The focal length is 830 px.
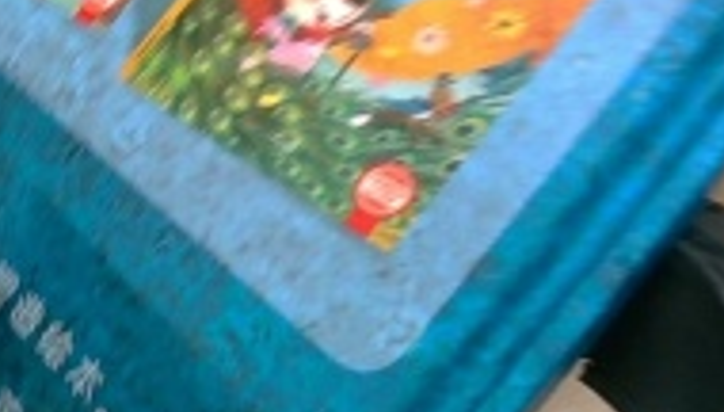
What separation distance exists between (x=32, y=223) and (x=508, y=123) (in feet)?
0.170

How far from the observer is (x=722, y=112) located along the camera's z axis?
78 millimetres

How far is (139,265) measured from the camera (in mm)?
85

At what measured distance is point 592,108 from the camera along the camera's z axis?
0.261 feet

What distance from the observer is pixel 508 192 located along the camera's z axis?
0.079 m

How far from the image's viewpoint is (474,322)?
0.077 metres

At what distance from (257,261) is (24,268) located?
0.027 meters

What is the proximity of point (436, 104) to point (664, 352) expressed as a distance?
3.0 cm

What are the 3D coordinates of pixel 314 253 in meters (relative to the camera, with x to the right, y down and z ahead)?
(-0.005, 0.005, 0.081)

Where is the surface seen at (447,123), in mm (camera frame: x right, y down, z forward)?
(8, -8, 82)

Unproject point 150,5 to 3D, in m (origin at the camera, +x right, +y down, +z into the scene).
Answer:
(-0.024, -0.023, 0.092)

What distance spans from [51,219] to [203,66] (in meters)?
0.024

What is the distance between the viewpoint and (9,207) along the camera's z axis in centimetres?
9.0

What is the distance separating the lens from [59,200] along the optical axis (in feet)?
0.290

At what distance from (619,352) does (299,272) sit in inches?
1.27

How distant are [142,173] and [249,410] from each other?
0.090ft

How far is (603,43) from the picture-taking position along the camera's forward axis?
81 millimetres

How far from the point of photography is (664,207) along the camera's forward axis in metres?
0.077
